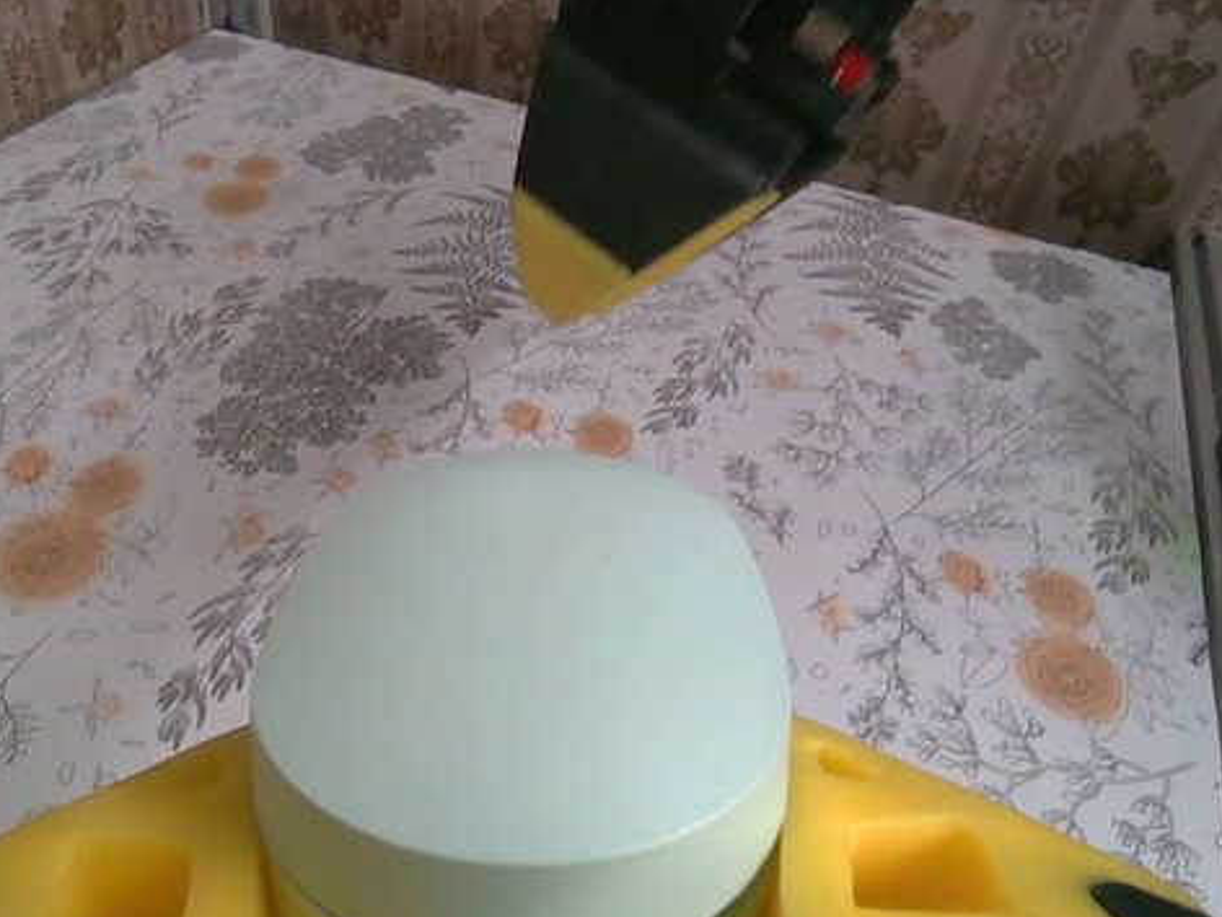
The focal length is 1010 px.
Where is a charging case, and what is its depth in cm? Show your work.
Pixel: (524, 695)
Opposite edges: (255, 740), (788, 740)
Apparent size = 788 - 255 = 533 px
Real size ≈ 3.5 cm
Depth = focal length × real size / apparent size = 1010 × 3.5 / 533 = 6.6 cm
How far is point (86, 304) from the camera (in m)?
0.524
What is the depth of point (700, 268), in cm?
58.5
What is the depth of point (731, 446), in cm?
47.1
